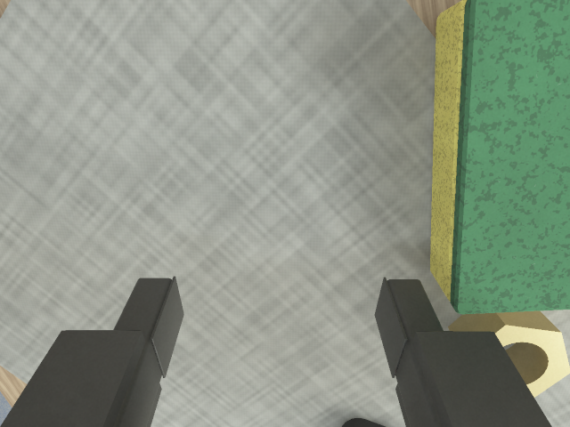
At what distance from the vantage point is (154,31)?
0.131 meters

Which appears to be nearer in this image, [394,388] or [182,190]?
[182,190]

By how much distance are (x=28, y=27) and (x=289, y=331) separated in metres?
0.174

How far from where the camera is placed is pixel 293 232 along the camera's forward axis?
0.509 feet

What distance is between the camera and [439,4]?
0.396ft

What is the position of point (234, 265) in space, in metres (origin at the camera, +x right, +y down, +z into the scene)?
(-0.024, 0.025, 0.164)

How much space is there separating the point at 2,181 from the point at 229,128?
0.112 metres

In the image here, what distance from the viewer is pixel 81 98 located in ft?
0.466

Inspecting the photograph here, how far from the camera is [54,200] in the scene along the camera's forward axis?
6.30 inches

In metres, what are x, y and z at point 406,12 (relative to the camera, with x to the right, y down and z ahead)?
(0.043, -0.072, 0.122)

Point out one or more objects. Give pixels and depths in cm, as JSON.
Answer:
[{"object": "nut", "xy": [525, 355], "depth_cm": 15.8}, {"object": "sponge", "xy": [502, 156], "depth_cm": 10.6}]

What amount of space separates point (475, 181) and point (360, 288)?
0.245 feet

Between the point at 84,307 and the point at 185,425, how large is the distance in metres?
0.095

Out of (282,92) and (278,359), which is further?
(278,359)

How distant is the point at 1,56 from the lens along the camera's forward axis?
0.139m

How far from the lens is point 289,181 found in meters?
0.147

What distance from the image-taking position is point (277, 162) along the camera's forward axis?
5.69 inches

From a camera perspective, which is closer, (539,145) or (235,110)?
(539,145)
